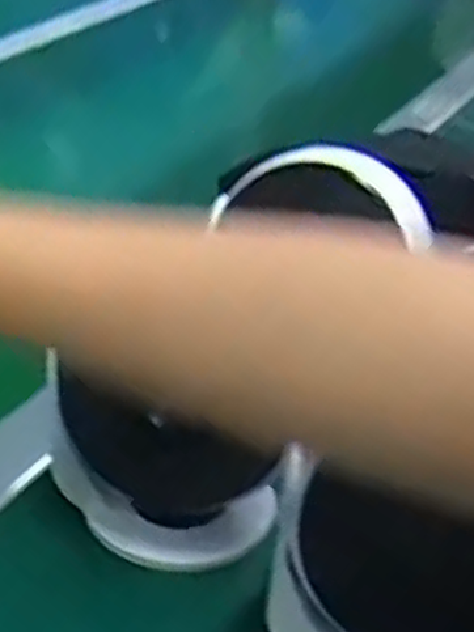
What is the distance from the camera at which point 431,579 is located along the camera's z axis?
0.342 metres

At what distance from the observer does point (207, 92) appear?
4.855ft

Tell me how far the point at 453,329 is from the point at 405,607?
0.144 metres

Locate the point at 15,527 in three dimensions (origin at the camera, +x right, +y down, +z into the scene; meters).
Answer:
(-0.098, 0.093, 0.424)

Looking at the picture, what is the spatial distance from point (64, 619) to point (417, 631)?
0.508 ft

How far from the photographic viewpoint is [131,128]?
152.5cm

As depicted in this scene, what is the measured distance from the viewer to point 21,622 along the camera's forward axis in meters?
0.412

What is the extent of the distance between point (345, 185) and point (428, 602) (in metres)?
0.203

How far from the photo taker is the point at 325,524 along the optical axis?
0.345 m

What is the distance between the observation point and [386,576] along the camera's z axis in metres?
0.346

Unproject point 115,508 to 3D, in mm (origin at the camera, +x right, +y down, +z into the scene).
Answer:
(-53, 84, 427)

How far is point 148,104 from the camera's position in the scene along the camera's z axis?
1.510 metres

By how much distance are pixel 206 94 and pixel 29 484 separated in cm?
112.3

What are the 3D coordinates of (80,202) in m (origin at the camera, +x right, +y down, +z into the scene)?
(-0.246, -0.175, 1.573)

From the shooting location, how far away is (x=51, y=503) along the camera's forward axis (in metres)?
0.429

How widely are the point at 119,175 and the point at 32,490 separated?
3.838ft

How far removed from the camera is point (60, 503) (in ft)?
1.411

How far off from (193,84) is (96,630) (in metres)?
1.152
